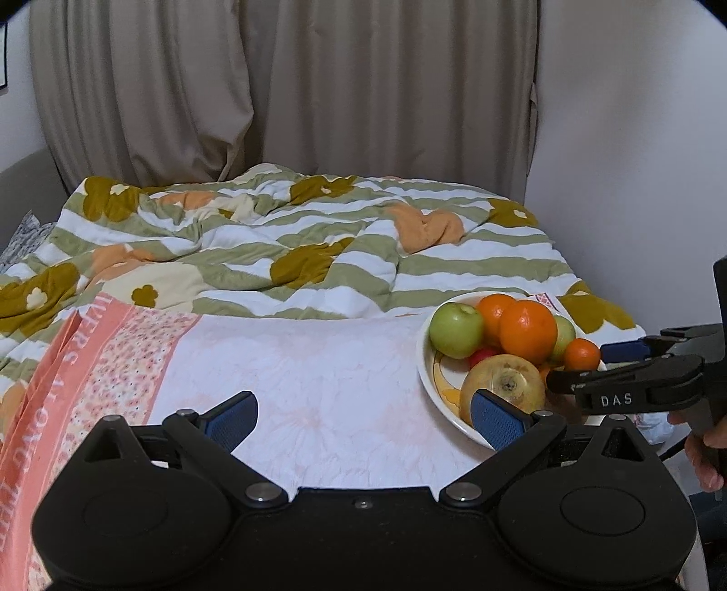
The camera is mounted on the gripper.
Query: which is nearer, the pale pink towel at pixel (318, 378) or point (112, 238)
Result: the pale pink towel at pixel (318, 378)
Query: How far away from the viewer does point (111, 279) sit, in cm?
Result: 66.4 cm
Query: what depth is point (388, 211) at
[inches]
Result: 35.2 in
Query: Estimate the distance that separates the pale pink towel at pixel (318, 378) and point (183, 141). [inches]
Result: 49.2 in
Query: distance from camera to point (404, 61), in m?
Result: 0.990 m
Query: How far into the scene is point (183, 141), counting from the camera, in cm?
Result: 106.1 cm
